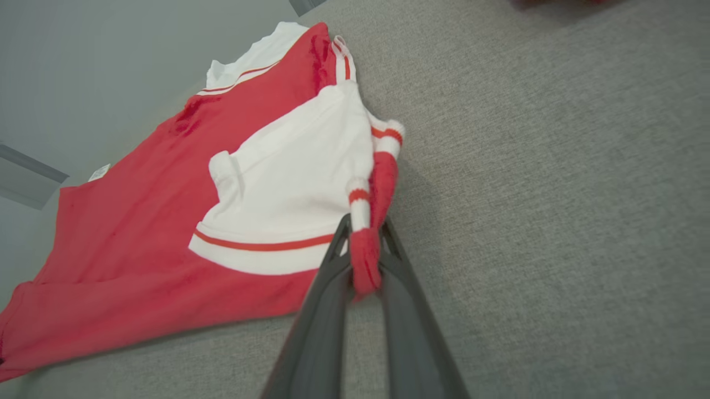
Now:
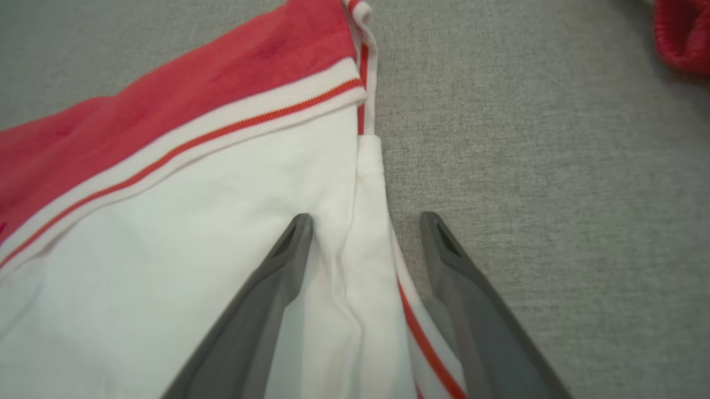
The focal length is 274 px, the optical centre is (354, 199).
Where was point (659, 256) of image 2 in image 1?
[531, 93]
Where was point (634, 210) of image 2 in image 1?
[511, 78]
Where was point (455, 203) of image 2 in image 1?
[409, 113]
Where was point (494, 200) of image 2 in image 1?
[430, 103]
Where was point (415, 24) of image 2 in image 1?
[372, 42]
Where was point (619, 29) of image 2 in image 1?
out of view
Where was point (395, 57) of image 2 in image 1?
[364, 61]
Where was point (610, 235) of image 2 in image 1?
[499, 95]
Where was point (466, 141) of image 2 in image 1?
[410, 83]
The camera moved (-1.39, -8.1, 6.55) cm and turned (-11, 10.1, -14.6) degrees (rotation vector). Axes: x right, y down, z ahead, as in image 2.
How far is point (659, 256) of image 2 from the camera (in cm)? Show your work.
Same point in image 1: (531, 93)
Lens distortion: too large to triangulate
Estimated depth ≈ 8.3 cm
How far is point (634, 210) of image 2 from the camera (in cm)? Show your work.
Same point in image 1: (511, 78)
Lens distortion: too large to triangulate
Estimated depth ≈ 8.9 cm
